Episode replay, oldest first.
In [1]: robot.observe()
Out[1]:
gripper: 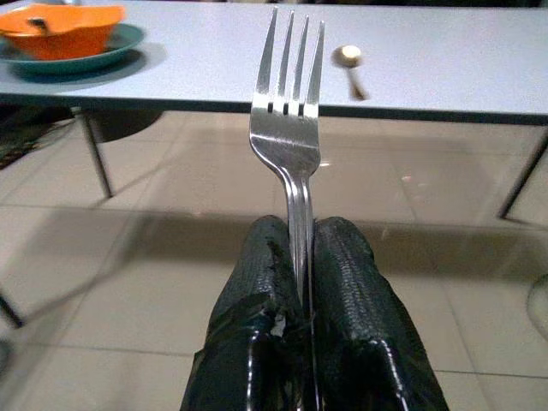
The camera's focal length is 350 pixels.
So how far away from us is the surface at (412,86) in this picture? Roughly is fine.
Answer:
459 mm
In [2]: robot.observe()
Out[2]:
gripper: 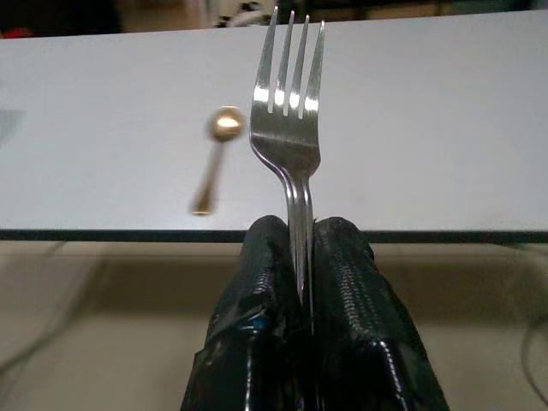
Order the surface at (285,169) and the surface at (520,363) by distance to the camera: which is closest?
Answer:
the surface at (285,169)
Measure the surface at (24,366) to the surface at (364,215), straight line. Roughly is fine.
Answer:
1018 mm
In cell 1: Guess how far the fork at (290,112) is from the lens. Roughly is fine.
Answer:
126 mm
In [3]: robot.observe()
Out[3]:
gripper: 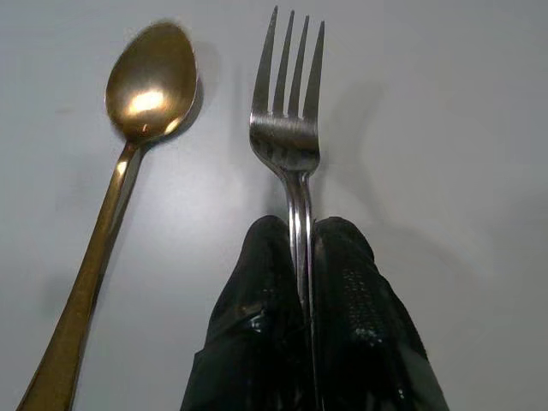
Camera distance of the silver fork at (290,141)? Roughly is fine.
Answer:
113 mm
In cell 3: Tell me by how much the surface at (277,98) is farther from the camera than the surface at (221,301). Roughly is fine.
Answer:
54 mm
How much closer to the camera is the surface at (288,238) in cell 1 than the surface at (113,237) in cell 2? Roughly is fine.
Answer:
230 mm
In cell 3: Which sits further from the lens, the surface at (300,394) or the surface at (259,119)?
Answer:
the surface at (259,119)
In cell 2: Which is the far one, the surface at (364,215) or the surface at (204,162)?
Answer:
the surface at (204,162)
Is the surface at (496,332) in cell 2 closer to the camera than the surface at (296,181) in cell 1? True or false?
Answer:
false
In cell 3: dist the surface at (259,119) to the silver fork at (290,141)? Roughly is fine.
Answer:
13 mm
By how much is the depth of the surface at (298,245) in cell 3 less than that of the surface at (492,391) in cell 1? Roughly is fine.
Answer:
708 mm
